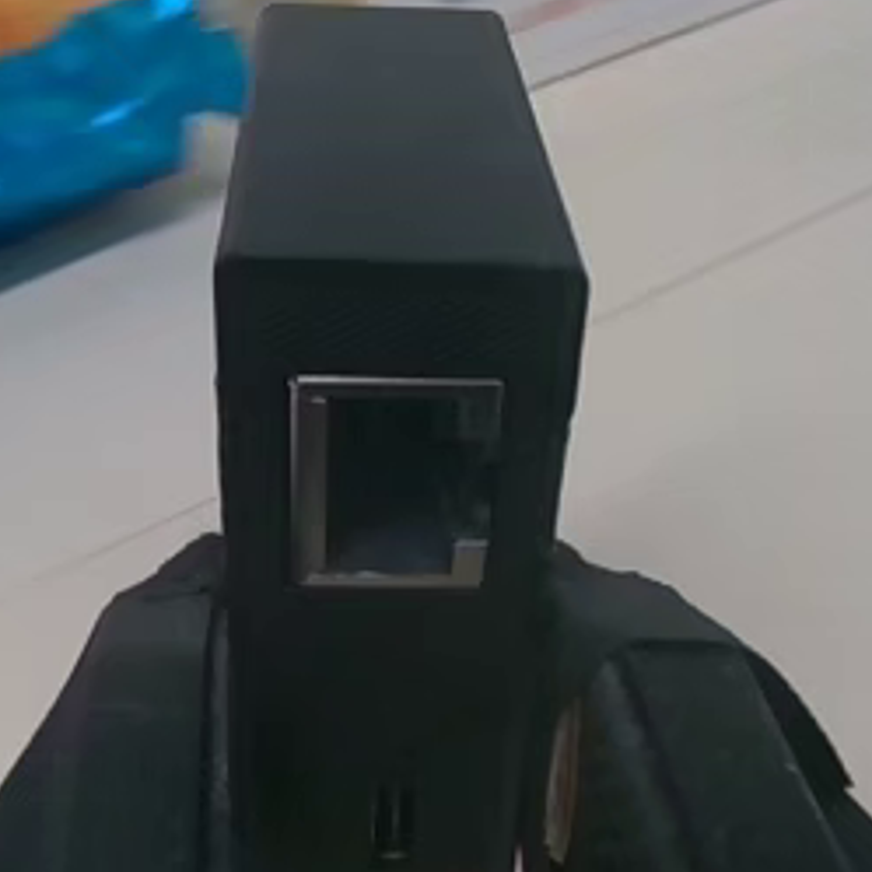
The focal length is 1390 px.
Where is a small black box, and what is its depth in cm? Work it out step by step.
Position in the image: (400, 334)
Endpoints: (222, 486), (558, 486)
Span in the image = 558 − 222 = 336 px
Physical span ≈ 1.9 cm
Depth = focal length × physical span ÷ span in the image = 1390 × 1.9 ÷ 336 = 7.9 cm
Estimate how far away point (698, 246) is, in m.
0.26
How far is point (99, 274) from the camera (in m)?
0.28
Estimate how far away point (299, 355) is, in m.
0.08
